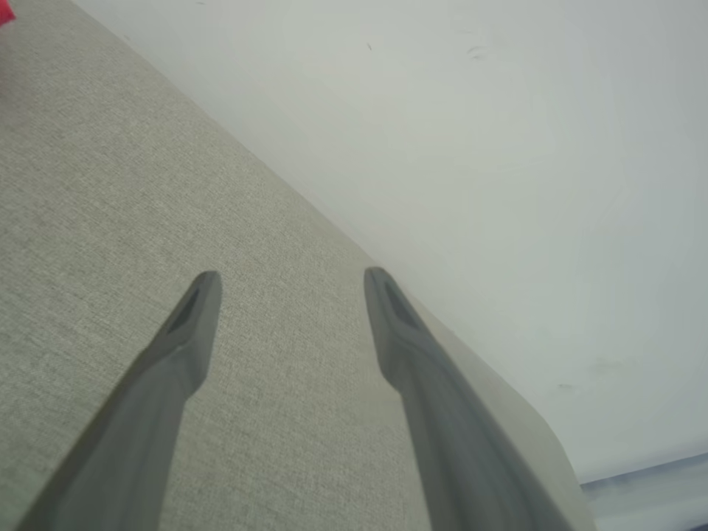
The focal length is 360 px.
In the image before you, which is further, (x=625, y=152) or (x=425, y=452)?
(x=625, y=152)

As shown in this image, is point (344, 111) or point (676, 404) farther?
point (676, 404)

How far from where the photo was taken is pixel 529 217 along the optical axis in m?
0.65

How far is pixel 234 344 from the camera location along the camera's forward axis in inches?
8.98

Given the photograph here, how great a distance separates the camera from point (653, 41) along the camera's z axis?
1.629 ft

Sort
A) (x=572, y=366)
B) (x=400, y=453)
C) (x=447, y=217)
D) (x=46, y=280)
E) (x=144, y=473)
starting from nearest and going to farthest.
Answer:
(x=144, y=473), (x=46, y=280), (x=400, y=453), (x=447, y=217), (x=572, y=366)

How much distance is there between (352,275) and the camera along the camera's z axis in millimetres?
412

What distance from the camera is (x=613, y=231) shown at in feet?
2.18

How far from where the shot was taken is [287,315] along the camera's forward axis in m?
0.28

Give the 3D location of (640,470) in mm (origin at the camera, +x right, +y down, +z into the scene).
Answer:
(852, 613, 1149)

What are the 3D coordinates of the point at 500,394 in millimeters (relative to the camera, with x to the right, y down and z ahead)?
(218, 193, 575)

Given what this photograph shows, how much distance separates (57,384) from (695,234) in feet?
2.94

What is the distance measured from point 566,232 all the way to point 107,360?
2.318ft

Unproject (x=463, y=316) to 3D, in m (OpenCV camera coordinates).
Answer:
(0.223, 0.106, 0.784)

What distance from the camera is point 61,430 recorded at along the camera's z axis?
0.458ft

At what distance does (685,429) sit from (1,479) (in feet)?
4.55

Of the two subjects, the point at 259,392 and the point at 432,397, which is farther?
the point at 259,392

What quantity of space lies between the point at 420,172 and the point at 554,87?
215 millimetres

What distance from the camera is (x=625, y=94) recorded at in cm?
53.7

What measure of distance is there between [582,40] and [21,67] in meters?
0.63

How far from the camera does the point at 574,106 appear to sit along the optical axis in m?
0.55

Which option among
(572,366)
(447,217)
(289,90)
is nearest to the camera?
(289,90)

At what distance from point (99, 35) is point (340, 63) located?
304 millimetres
